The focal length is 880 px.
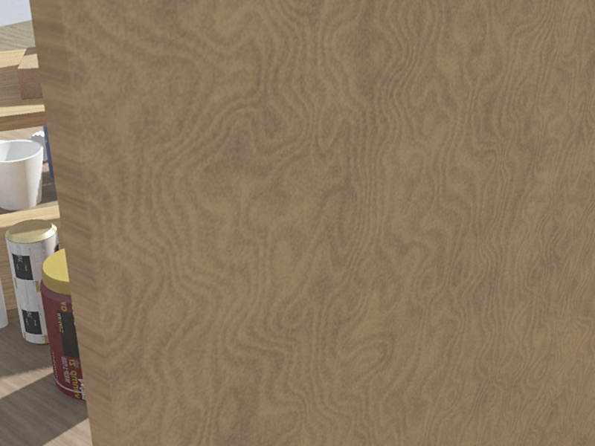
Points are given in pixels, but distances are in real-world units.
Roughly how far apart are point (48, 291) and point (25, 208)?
1.615ft

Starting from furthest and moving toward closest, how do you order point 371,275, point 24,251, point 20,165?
point 20,165 → point 24,251 → point 371,275

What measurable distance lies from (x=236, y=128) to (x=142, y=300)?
0.094 meters

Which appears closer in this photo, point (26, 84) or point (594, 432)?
point (26, 84)

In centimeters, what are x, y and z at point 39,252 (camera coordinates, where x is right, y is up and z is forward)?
(-27.1, -3.1, 92.6)

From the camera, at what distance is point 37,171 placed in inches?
50.70

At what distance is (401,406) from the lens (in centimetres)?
66.0

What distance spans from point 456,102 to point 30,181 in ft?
2.782

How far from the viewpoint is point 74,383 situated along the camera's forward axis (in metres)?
0.874

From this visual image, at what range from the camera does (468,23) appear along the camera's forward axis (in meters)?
0.579

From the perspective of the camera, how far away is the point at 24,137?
1.569 m

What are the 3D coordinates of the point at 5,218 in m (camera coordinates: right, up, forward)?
(-0.409, 0.006, 1.232)

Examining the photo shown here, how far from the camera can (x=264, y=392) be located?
51.0cm

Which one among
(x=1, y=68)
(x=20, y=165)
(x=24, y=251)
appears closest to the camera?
(x=24, y=251)

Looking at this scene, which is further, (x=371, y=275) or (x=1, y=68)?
(x=1, y=68)

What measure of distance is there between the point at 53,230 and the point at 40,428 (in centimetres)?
21.1

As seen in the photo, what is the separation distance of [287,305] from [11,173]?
2.840 ft

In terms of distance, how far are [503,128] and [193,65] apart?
0.339m

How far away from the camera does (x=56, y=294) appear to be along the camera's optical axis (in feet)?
2.746

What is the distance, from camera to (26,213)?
1.247 meters

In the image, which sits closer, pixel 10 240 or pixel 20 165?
pixel 10 240

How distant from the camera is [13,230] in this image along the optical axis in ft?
3.065

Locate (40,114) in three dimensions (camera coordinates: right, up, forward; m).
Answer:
(-0.274, 0.115, 0.937)
